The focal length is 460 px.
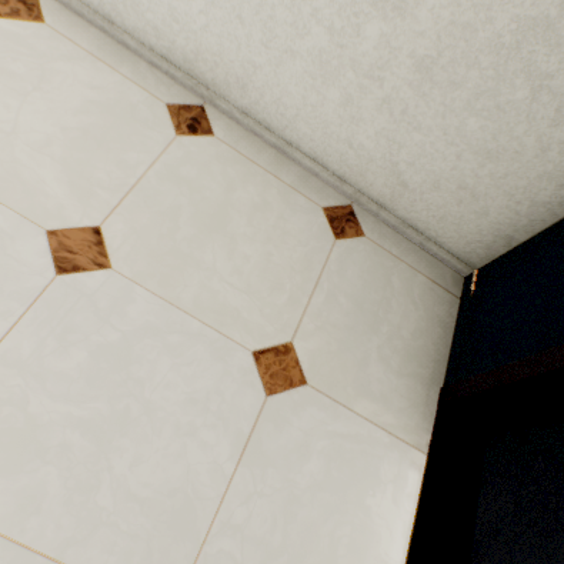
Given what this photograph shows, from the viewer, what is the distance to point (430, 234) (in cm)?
205

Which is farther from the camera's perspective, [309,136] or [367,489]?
[309,136]

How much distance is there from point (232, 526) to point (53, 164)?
4.17ft

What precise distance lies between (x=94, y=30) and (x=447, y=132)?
1.43 metres

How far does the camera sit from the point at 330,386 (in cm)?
159

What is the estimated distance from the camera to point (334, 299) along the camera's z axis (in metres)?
1.77

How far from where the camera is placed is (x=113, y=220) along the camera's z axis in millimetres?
1525

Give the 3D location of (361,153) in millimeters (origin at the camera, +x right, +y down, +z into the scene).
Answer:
(319, -509, 1872)

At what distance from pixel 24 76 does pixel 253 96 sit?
825mm

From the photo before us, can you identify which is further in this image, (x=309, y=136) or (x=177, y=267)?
(x=309, y=136)

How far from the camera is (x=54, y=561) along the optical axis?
1.05 metres

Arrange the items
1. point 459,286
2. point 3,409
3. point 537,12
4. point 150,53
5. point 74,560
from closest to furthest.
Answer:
point 74,560 → point 3,409 → point 537,12 → point 150,53 → point 459,286

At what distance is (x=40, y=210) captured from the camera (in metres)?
1.43

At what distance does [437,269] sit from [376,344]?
57 centimetres

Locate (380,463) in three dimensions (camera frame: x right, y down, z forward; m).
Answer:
(0.34, 0.62, 1.53)

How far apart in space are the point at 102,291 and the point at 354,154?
3.68ft

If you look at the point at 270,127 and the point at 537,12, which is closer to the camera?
the point at 537,12

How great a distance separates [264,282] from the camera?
1667mm

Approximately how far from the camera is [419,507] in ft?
4.97

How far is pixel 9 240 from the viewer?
1.35 meters

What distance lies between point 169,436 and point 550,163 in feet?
5.10

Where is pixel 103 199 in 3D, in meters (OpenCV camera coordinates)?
(-0.60, -0.27, 1.55)

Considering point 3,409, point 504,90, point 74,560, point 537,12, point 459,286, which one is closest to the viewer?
point 74,560
